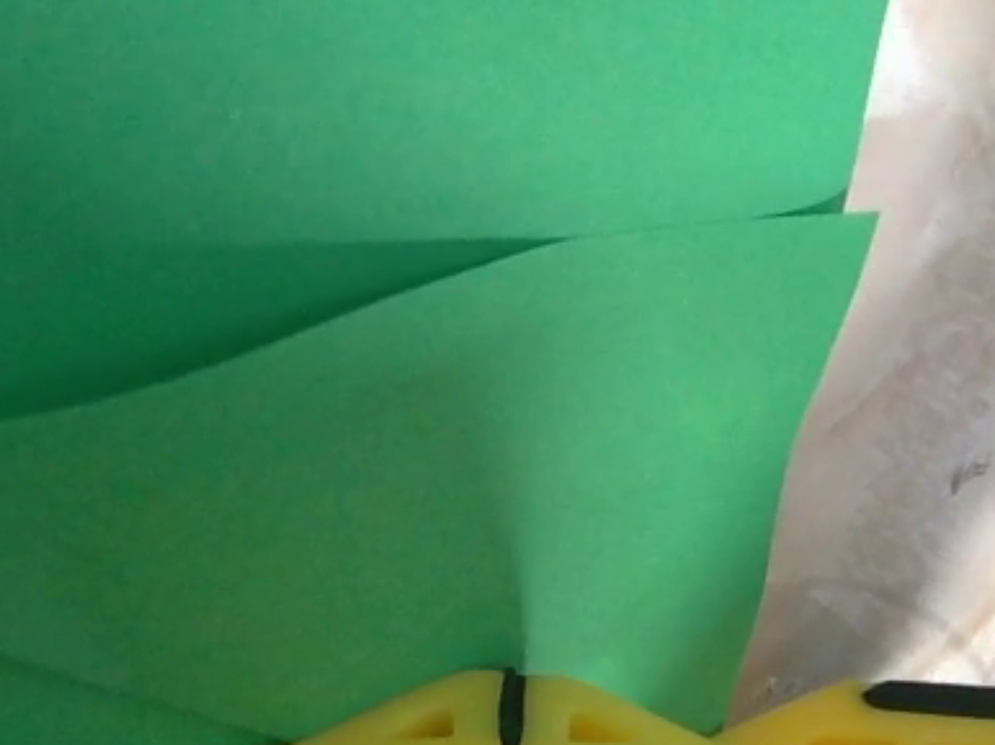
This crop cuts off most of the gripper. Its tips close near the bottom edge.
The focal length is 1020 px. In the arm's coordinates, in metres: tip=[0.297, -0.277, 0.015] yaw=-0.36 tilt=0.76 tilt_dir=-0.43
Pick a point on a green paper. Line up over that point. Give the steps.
Green paper: at (514, 465)
Where the gripper would land: (492, 714)
Error right in the picture: about 0.001 m
Error up in the picture: about 0.028 m
Picture right, in the arm's axes = (cos(yaw), sin(yaw)) = (cos(-0.36), sin(-0.36)) = (0.936, -0.352)
Picture up, in the arm's axes = (-sin(yaw), cos(yaw)) = (0.352, 0.936)
Move = error right * picture right + error up * picture up = 0.001 * (0.936, -0.352) + 0.028 * (0.352, 0.936) = (0.011, 0.026) m
Goal = tip + move = (0.297, -0.277) + (0.011, 0.026) = (0.308, -0.251) m
Distance to move = sqrt(0.011^2 + 0.026^2) = 0.028 m
Lined up to begin with (within 0.02 m)? 0.028 >= 0.02, so no
